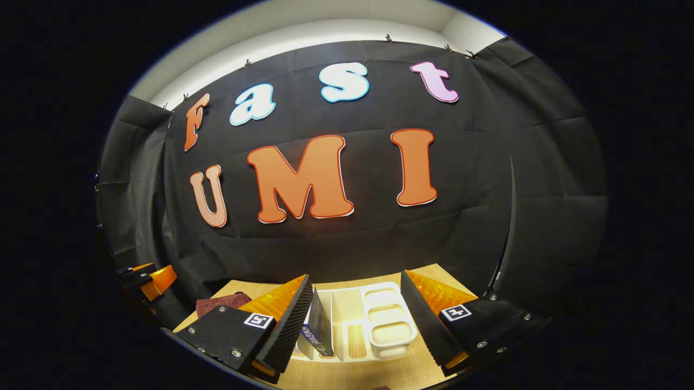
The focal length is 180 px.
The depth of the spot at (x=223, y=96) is 46.5 centimetres.
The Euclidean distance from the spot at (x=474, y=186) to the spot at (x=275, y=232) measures 80.9 centimetres.
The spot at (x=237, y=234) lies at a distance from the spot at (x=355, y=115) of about 68.9 centimetres.
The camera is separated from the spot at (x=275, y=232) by 60.6 centimetres.
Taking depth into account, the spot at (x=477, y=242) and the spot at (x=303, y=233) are 76.3 centimetres apart.
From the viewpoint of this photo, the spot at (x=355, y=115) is 50.7 centimetres away.
